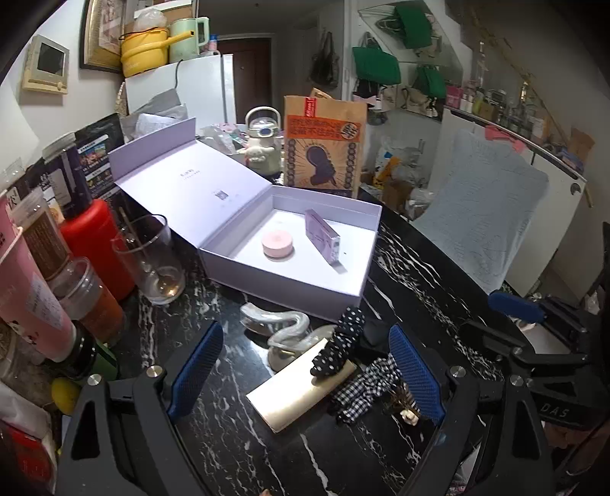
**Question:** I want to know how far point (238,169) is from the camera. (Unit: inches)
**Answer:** 17.1 in

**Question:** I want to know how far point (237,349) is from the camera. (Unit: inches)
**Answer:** 10.0 in

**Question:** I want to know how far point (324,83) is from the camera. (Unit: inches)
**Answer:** 69.8 in

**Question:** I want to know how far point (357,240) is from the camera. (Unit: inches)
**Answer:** 16.0 in

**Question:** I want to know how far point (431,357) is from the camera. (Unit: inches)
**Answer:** 3.1 in

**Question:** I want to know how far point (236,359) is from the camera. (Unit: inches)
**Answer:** 9.6 in

